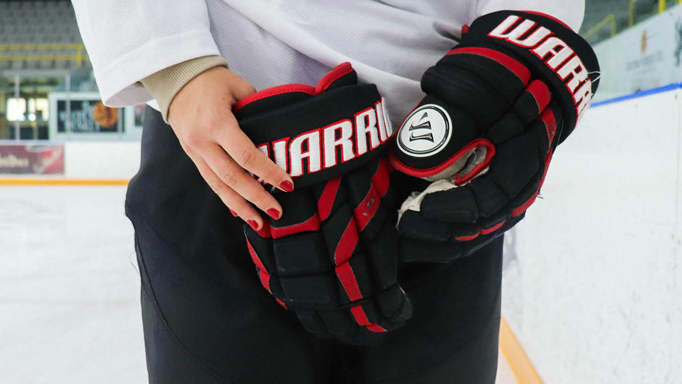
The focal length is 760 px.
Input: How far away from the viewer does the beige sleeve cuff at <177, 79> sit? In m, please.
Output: 0.830 m
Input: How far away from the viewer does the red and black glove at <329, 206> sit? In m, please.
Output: 0.862 m
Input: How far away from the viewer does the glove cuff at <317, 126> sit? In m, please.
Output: 0.835 m
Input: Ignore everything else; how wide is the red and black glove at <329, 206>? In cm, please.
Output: 17.5 cm
